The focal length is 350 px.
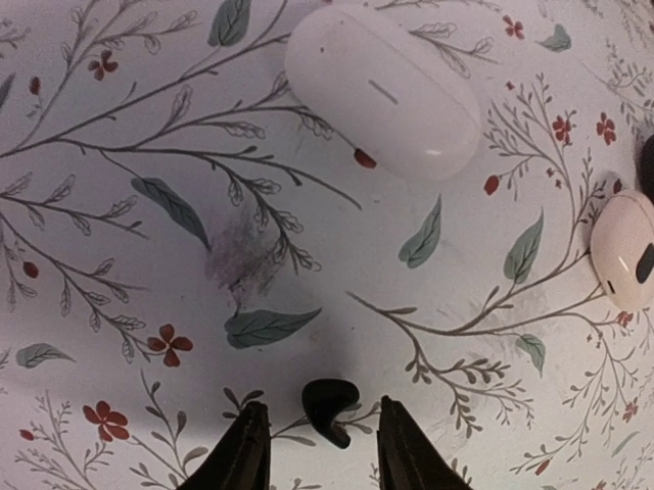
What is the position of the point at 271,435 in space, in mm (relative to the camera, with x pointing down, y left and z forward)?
(70, 19, 112)

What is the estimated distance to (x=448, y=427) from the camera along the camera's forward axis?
12.0cm

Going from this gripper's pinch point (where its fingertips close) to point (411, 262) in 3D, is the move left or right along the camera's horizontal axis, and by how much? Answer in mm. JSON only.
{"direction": "right", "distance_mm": 29}

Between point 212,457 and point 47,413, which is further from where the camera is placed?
point 47,413

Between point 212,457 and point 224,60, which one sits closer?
point 212,457

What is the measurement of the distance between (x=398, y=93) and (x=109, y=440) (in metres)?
0.159

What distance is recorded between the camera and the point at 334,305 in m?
0.113

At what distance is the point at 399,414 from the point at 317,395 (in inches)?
1.54

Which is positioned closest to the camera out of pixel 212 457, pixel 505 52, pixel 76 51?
pixel 212 457

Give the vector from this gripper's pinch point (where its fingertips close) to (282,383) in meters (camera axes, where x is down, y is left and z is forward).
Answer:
(-0.003, 0.014, 0.018)

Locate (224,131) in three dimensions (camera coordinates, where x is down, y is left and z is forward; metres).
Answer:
(-0.035, 0.032, 0.106)

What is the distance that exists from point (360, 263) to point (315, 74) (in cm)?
6.0

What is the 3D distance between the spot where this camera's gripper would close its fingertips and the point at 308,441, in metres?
0.030

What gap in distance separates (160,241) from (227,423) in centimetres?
6.7

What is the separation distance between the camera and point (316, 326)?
4.41 inches

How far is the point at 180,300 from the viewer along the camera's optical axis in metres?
0.106

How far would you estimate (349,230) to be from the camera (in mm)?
112

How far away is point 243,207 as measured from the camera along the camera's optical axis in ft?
0.353

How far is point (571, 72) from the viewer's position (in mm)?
123

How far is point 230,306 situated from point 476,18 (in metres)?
0.148

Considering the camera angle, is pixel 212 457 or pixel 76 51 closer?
pixel 212 457

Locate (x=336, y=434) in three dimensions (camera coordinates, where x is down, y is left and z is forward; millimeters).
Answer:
(71, -5, 114)

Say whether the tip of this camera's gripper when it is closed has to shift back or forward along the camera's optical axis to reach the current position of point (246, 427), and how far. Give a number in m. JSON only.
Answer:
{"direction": "back", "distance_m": 0.018}

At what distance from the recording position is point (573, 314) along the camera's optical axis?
0.416ft

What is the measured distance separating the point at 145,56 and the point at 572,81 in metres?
0.181

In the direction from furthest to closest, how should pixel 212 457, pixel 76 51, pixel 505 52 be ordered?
pixel 505 52 > pixel 76 51 > pixel 212 457

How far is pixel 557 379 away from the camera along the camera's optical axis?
0.418ft
